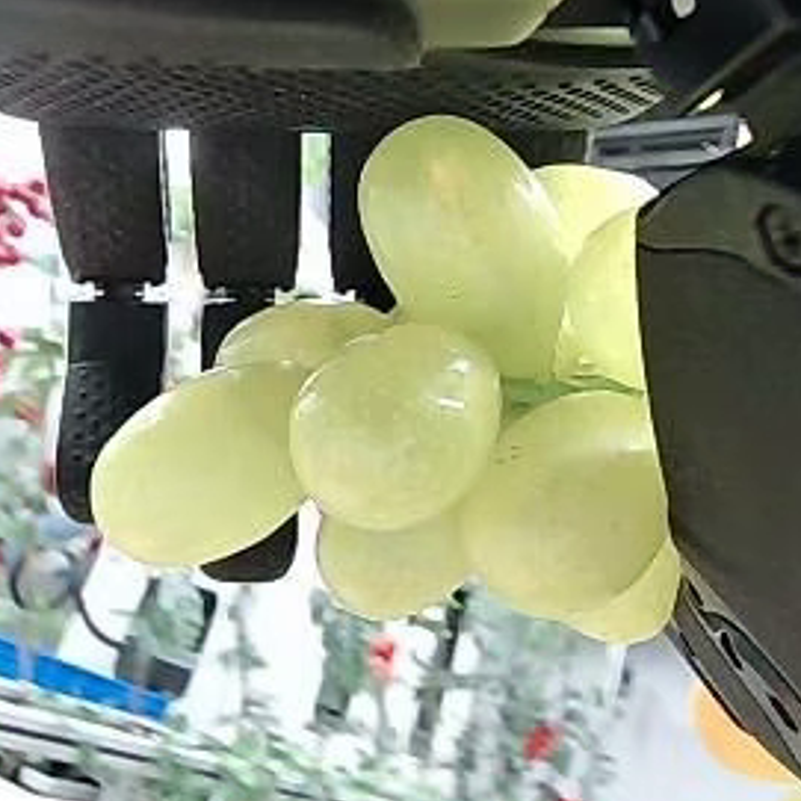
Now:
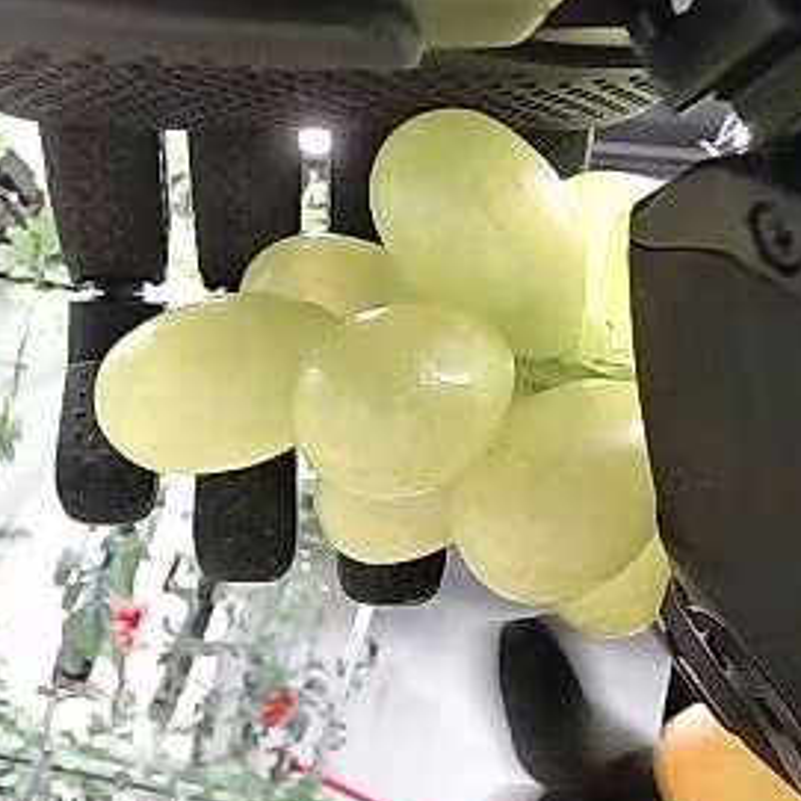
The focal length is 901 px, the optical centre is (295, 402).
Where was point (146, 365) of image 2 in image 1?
moved
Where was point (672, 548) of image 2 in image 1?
on the gripper
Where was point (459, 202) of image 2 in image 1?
moved
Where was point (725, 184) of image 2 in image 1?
on the gripper
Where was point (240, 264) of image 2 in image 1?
on the gripper
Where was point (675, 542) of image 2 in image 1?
on the gripper
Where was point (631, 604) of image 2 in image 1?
on the gripper
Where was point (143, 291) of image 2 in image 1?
on the gripper
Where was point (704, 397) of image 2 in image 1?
on the gripper
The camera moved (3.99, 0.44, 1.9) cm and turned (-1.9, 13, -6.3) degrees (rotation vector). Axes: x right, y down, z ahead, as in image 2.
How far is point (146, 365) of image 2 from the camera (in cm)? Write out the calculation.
Match in image 1: it moved, so can't triangulate
Estimated depth ≈ 10.4 cm
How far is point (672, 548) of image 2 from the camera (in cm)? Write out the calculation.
Match in image 1: it moves with the camera, so can't triangulate
Estimated depth ≈ 8.8 cm
